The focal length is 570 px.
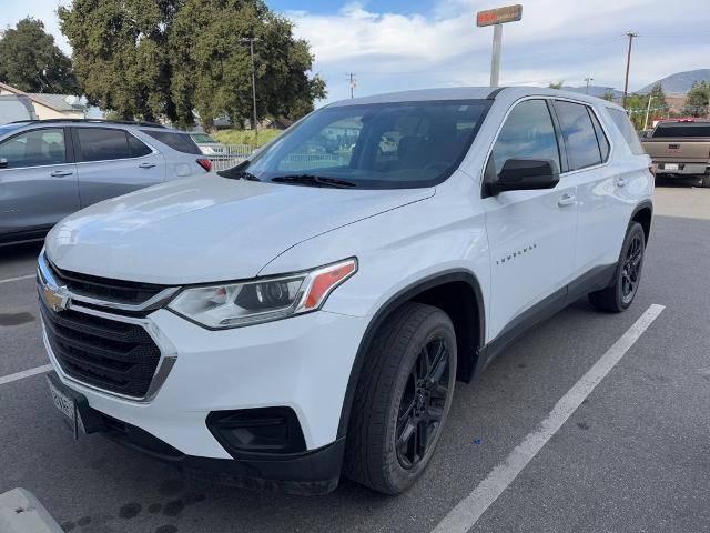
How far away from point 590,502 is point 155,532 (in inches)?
74.4

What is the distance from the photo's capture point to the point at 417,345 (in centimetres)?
235

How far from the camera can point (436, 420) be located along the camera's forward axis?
2.76 metres

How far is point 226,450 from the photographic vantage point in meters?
2.00

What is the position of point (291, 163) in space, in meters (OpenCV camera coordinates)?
(-0.38, -0.62, 3.39)

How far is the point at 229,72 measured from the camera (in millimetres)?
37031

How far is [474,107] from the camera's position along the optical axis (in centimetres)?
321

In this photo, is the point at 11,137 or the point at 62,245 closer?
the point at 62,245

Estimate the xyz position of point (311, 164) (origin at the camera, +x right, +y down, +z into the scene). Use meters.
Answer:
(-0.25, -0.59, 3.27)

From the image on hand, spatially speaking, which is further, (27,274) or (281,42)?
(281,42)

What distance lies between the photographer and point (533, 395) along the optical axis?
3541 millimetres

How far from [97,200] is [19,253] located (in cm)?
138

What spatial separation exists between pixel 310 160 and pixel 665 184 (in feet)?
59.1

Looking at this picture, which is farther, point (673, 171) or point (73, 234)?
point (673, 171)

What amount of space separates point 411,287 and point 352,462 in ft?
2.47

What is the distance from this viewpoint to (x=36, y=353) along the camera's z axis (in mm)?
4121

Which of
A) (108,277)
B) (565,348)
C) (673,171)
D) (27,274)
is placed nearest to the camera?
(108,277)

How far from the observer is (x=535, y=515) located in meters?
2.45

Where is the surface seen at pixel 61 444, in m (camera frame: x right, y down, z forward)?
(-1.54, 0.93, 2.97)

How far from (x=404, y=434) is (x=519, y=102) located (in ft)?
6.75

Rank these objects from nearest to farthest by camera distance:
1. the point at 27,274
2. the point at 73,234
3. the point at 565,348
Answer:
the point at 73,234
the point at 565,348
the point at 27,274

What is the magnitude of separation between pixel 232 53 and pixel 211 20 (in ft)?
9.36

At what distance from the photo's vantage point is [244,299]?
1959 mm
